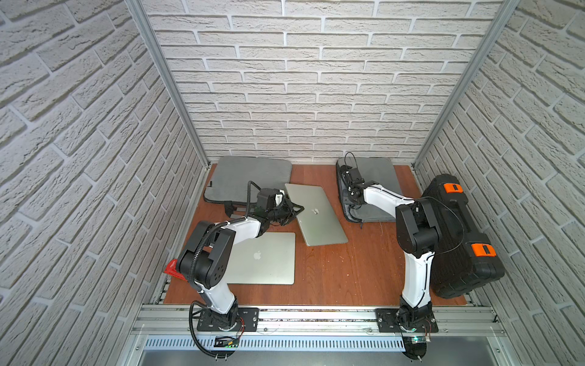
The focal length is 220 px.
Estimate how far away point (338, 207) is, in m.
1.057
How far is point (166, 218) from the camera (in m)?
0.910
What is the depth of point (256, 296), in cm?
81.1
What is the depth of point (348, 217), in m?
0.998
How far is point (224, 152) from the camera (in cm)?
121.9
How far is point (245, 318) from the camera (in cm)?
75.4
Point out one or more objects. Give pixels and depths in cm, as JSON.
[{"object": "aluminium front rail", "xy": [144, 325], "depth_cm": 74.3}]
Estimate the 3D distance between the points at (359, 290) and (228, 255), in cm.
54.7
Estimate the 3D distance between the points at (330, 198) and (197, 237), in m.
0.697
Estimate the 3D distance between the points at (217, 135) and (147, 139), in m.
0.376
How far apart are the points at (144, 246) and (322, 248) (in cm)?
66.2
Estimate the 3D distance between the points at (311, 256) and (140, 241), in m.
0.620
